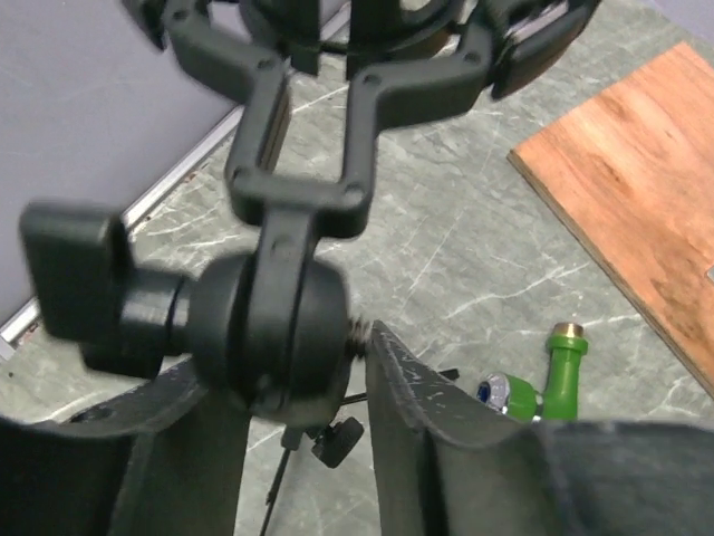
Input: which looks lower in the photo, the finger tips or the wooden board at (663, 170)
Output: The finger tips.
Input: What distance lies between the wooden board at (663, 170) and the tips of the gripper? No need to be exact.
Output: 40 cm.
